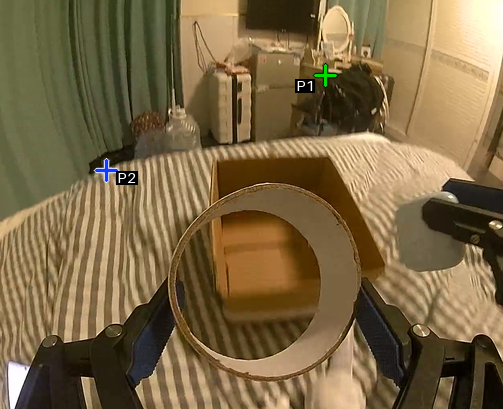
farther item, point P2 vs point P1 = point P1
